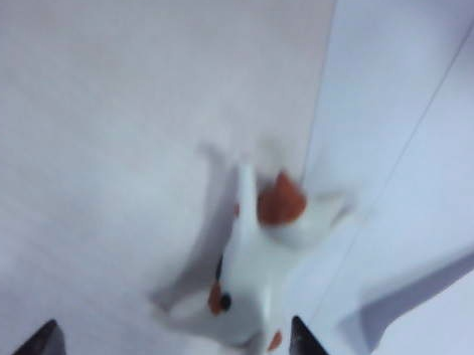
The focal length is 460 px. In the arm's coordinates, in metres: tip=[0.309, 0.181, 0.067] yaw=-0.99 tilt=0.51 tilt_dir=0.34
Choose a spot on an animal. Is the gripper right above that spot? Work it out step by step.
Animal: pixel (254, 295)
Where the gripper would land: (176, 272)
Offset right in the image ≈ 0.019 m
Offset up in the image ≈ -0.002 m
Image right, in the arm's axes = (cos(yaw), sin(yaw)) = (cos(-0.99), sin(-0.99)) = (0.549, -0.836)
Image up, in the arm's axes = (-sin(yaw), cos(yaw)) = (0.836, 0.549)
Move = offset right · image right + offset up · image up = 0.019 · (0.549, -0.836) + (-0.002) · (0.836, 0.549) = (0.009, -0.017) m
New position = tip + move = (0.309, 0.181) + (0.009, -0.017) = (0.318, 0.164) m
Length of the move = √(0.009² + (-0.017)²) = 0.019 m
Lined up (within 0.02 m)? 0.019 < 0.02, so yes
